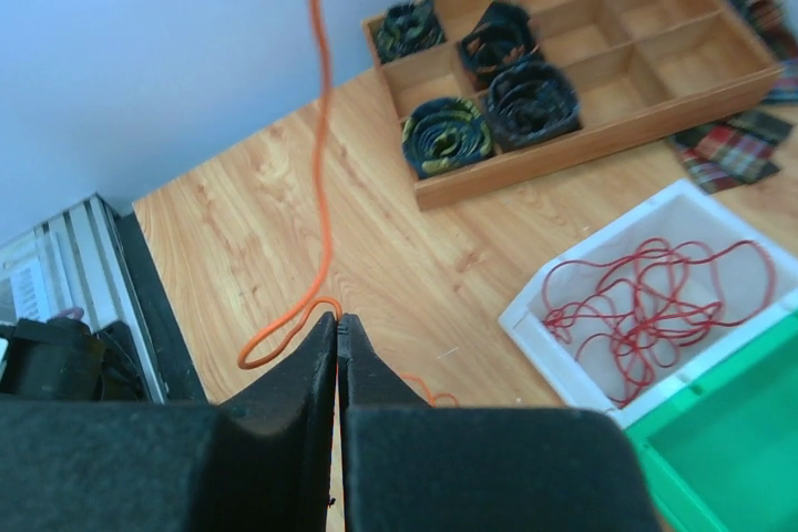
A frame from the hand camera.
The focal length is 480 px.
Which way should the white bin at (679, 215) slide to reach the nearer side edge of the photo, left or right?
right

If the wooden tray at (666, 61) were knocked straight sideways toward the farther of the photo's left and right edges, which edge would it head for, right or left?
left

